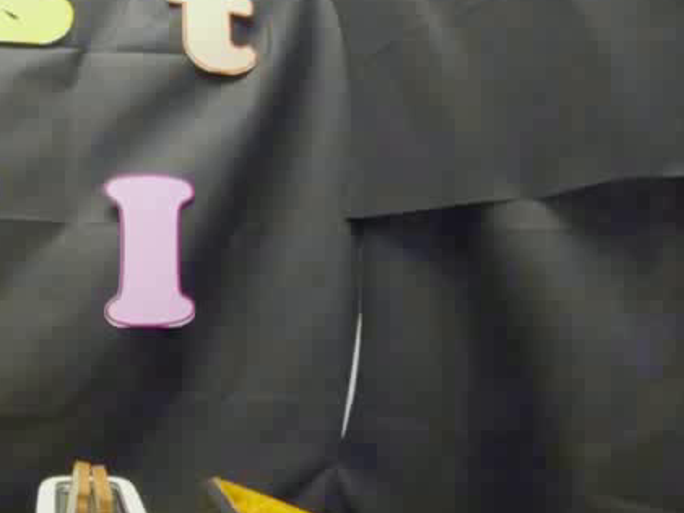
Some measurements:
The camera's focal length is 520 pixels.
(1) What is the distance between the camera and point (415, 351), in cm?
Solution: roughly 89.4 centimeters
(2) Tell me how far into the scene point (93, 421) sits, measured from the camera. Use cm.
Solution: roughly 78.3 centimeters
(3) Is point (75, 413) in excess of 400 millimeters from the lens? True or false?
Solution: true
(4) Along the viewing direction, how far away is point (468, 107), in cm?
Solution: roughly 81.5 centimeters
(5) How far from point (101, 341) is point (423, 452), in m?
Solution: roughly 0.597 meters
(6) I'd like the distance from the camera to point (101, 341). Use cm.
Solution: roughly 79.8 centimeters
